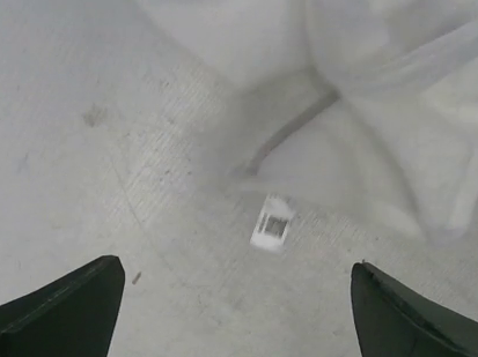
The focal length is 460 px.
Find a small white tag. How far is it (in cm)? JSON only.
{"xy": [277, 215], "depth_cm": 35.8}
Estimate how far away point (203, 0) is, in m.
0.317
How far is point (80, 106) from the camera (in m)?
0.332
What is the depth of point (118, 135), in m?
0.338
